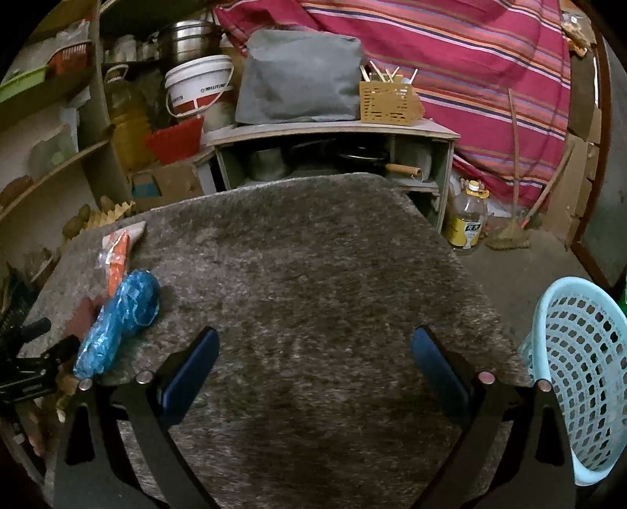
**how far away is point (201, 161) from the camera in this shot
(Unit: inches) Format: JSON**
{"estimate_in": 24.7}

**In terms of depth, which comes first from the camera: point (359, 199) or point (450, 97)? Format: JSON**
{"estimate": "point (359, 199)"}

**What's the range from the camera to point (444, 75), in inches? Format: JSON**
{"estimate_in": 27.5}

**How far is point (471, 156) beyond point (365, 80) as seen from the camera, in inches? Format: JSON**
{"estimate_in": 13.3}

